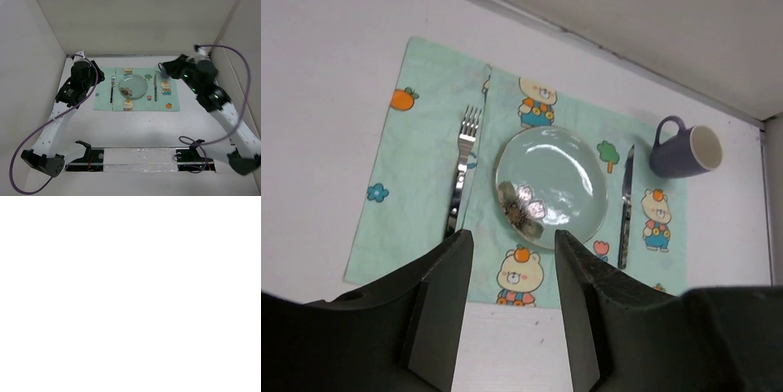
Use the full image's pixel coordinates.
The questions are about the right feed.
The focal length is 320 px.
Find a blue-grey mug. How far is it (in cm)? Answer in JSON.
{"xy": [685, 151], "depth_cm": 53.0}
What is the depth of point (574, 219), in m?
0.52
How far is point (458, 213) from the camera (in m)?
0.45
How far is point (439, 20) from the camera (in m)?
0.49
